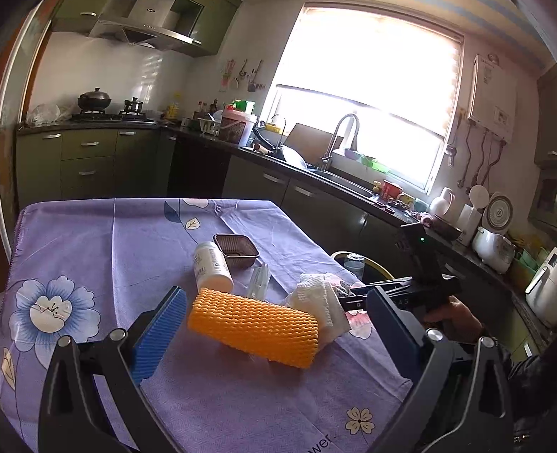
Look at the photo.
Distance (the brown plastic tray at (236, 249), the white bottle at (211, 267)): 126mm
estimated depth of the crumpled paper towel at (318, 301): 264mm
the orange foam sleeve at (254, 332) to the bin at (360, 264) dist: 504mm
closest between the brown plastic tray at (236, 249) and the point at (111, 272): the point at (111, 272)
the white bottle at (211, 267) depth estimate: 263mm
